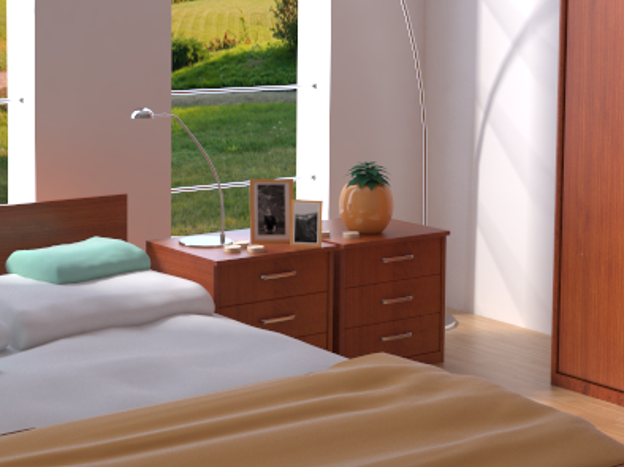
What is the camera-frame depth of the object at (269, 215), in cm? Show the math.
Edges: (270, 179), (270, 243)
True size across the view ≈ 19.5 cm
Size in the image = 243 - 179 = 64 px
Focal length ≈ 1400 px
Depth = focal length × true size / size in the image = 1400 × 19.5 / 64 = 426.6 cm
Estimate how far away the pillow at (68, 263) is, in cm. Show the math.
Edges: (9, 273), (142, 249)
True size across the view ≈ 38.0 cm
Size in the image = √((142 - 9)² + (273 - 249)²) = 135 px
Depth = focal length × true size / size in the image = 1400 × 38.0 / 135 = 394.1 cm
